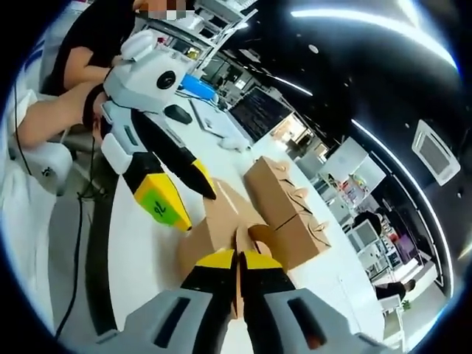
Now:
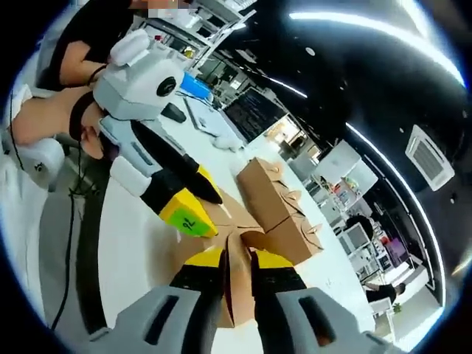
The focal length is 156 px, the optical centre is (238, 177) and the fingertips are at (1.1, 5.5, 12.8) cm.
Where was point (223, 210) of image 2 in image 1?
[232, 208]
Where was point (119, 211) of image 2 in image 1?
[127, 213]
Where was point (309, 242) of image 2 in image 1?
[316, 239]
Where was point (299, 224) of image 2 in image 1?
[307, 222]
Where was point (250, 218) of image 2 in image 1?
[257, 215]
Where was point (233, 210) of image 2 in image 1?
[240, 207]
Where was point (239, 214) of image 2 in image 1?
[247, 212]
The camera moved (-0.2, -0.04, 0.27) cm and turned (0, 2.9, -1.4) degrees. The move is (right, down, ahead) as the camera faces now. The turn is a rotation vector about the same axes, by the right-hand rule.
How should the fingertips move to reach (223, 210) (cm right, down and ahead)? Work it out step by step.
In image 1: (232, 208)
Lens distortion: small
Corrected for the turn = (232, 208) rotated by (0, -2.9, 1.4) degrees = (223, 208)
Disparity in y = 208 - 210 = -2 px, too small to triangulate
Estimated depth ≈ 17.7 cm
Right of the camera = (x - centre x) * depth / focal length = (223 - 238) * 17.7 / 156 = -1.7 cm
Down from the camera = (y - centre y) * depth / focal length = (210 - 177) * 17.7 / 156 = 3.7 cm
From the fingertips = (right, down, depth) - fingertips = (-1.7, 3.7, 17.7) - (1.1, 5.5, 12.8) = (-2.8, -1.8, 4.9) cm
Between the fingers? no
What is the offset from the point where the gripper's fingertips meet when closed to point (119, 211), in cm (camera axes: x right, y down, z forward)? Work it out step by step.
In image 1: (127, 213)
Lens distortion: too large to triangulate
Estimated depth ≈ 15.0 cm
Right of the camera ≈ -15.0 cm
Down from the camera ≈ 4.2 cm
From the fingertips = (right, down, depth) - fingertips = (-15.0, 4.2, 15.0) - (1.1, 5.5, 12.8) = (-16.1, -1.3, 2.2) cm
Between the fingers? no
